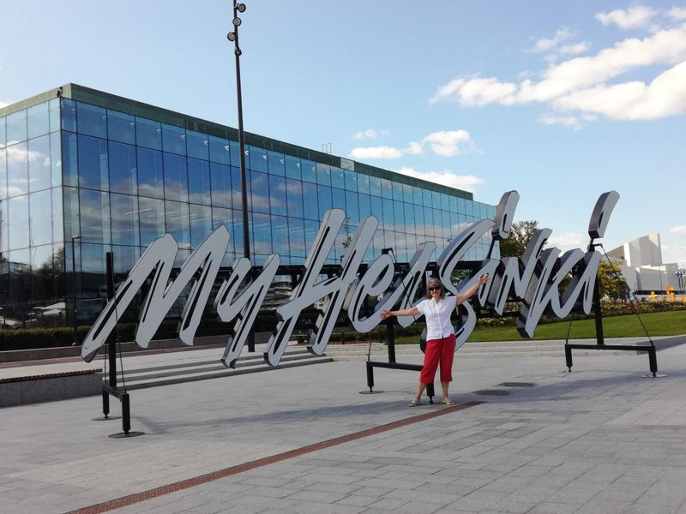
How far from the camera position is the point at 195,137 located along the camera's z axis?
42.6 meters

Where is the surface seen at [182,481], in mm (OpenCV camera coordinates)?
(-1568, 2187, 6461)

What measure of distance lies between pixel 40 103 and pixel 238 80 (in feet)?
50.9

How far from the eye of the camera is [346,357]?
24.5 m

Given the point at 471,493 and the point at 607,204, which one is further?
the point at 607,204

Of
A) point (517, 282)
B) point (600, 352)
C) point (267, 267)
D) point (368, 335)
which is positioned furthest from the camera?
point (368, 335)

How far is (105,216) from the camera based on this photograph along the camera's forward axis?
37.2 meters

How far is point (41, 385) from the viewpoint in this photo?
1532 cm

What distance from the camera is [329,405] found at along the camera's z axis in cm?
1177

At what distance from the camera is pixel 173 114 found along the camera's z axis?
4175cm

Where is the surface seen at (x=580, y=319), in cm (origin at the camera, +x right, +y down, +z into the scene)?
(1328, 347, 3697)

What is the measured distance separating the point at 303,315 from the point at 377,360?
10.3 meters

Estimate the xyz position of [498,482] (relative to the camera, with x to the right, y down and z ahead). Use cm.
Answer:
(131, 190, 557)

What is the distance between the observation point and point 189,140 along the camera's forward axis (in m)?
42.2

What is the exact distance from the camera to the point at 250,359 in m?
22.8

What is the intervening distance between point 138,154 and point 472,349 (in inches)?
993

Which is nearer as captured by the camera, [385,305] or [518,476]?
[518,476]

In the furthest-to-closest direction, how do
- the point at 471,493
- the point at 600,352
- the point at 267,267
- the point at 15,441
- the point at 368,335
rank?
the point at 368,335, the point at 600,352, the point at 267,267, the point at 15,441, the point at 471,493

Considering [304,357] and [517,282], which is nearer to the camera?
[517,282]

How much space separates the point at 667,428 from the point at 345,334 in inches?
923

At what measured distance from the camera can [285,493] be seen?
5711 mm

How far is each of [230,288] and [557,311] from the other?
23.8 ft

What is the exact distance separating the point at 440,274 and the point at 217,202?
1263 inches
